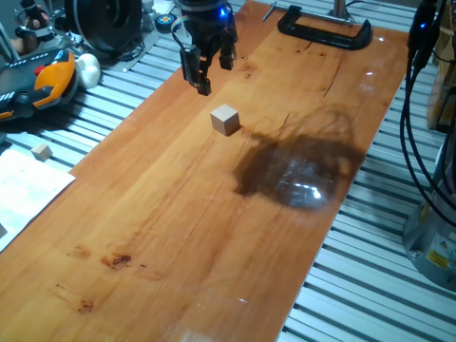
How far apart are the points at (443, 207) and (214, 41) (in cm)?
48.1
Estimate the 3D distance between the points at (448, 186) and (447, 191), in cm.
0.8
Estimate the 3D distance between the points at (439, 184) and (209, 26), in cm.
45.7
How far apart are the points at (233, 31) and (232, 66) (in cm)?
6.8
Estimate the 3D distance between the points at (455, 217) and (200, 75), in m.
0.488
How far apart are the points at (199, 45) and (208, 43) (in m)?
0.022
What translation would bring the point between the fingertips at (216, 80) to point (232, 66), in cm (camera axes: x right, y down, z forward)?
3.0, -3.1, 1.6
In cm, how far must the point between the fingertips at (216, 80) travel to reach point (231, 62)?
4.8
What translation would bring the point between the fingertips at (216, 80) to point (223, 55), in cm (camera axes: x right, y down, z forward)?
1.4, -4.9, 0.5
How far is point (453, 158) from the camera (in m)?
0.697
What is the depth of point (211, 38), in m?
0.769
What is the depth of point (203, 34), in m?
0.734
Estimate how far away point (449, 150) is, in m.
0.713
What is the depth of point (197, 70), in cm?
75.8
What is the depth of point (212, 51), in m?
0.771
